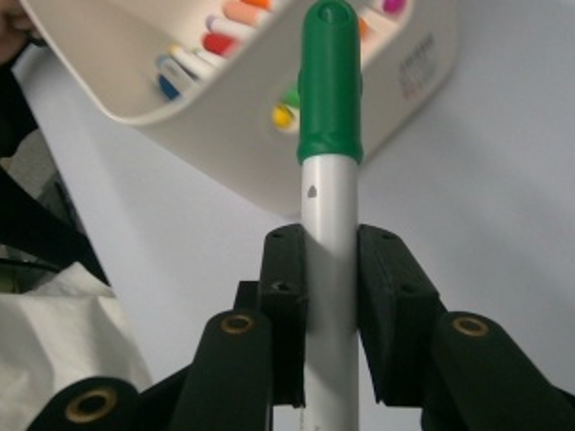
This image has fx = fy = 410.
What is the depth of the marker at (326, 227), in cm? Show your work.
True size ≈ 1.2 cm
Edges: (304, 227), (355, 227)
Size in the image = 355 - 304 = 51 px
Depth = focal length * true size / size in the image = 410 * 1.2 / 51 = 9.6 cm
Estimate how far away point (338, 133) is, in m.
0.094
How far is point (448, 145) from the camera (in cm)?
25.6
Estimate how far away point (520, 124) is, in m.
0.241
